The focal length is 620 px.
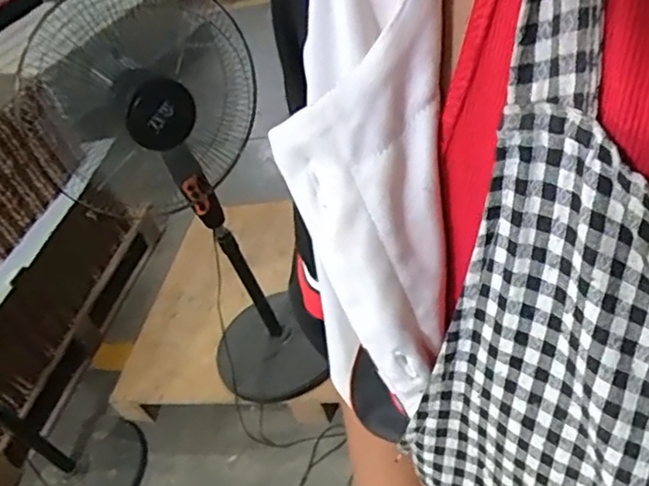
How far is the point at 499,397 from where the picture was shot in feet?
0.75

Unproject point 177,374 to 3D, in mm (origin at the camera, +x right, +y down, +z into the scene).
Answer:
(-421, 380, 1756)

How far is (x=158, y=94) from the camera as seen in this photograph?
1047mm

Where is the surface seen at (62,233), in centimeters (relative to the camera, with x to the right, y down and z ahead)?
(-86.7, -3.0, 206.6)

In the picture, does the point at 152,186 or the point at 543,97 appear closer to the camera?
the point at 543,97

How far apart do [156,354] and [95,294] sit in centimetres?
54.6

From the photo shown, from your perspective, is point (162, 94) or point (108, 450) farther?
point (108, 450)

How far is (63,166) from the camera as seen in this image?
211.6 centimetres

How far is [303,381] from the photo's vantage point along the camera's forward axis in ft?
5.16

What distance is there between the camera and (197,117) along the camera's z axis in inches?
45.86

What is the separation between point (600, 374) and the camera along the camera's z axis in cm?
19.0

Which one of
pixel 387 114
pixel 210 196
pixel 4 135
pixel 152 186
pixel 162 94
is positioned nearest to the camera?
pixel 387 114

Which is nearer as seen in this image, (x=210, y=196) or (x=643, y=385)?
(x=643, y=385)

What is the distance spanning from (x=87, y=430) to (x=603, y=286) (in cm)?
206.7

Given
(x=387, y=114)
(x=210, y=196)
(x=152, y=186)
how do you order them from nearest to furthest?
(x=387, y=114) < (x=152, y=186) < (x=210, y=196)

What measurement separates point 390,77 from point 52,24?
923 millimetres

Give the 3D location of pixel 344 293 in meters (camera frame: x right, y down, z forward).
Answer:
(0.008, 0.020, 0.238)

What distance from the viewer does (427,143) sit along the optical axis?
0.22m

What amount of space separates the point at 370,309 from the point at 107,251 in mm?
2272

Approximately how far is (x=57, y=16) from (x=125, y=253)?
1.53 meters

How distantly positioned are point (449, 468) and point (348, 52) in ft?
0.58

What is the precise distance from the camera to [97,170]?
2219 millimetres

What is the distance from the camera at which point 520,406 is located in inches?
8.73
